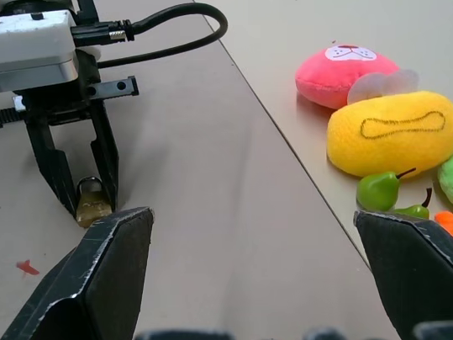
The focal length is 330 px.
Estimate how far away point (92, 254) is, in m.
0.07
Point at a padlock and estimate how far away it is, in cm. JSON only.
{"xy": [92, 205], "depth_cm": 21.8}
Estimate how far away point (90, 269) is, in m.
0.06
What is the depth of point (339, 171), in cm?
26.6
